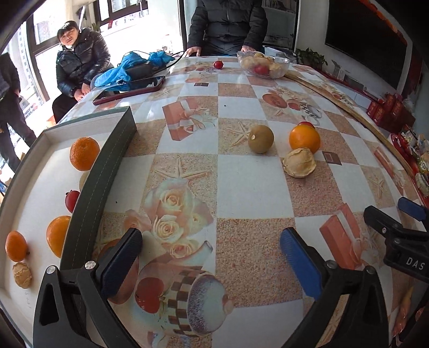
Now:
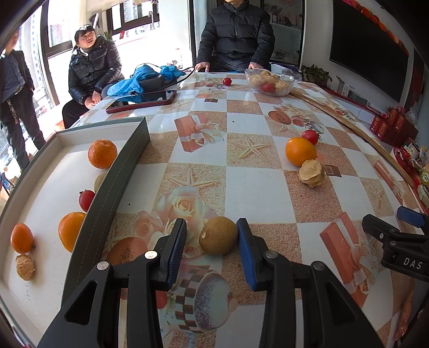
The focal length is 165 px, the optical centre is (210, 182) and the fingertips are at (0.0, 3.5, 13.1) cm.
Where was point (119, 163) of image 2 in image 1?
[102, 160]
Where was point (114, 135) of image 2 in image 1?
[99, 127]
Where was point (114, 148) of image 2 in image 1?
[96, 145]
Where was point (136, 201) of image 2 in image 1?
[124, 199]
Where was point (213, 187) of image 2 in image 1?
[203, 177]
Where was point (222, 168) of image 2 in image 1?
[214, 157]
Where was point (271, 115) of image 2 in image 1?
[265, 98]
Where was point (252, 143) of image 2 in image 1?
[246, 129]
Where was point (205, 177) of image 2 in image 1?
[195, 167]
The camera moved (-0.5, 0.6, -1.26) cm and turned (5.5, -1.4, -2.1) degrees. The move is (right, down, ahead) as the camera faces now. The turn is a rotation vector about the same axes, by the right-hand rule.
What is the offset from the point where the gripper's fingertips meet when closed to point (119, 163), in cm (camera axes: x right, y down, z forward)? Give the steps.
In image 1: (102, 160)
Lens distortion: too large to triangulate
Depth by eye: about 13.7 cm
Right of the camera: about -8.5 cm
Down from the camera: about -1.8 cm
Offset = (right, down, depth) - fingertips = (-8.5, -1.8, 13.7) - (0.0, 3.5, 13.1) = (-8.5, -5.3, 0.6) cm
Would the fingertips close on that exact spot? no
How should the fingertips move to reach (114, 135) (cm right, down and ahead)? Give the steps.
In image 1: (99, 127)
Lens distortion: too large to triangulate
Depth by eye: about 20.4 cm
Right of the camera: about -14.0 cm
Down from the camera: about -6.9 cm
Offset = (right, down, depth) - fingertips = (-14.0, -6.9, 20.4) - (0.0, 3.5, 13.1) = (-14.0, -10.4, 7.3) cm
Would the fingertips close on that exact spot? no
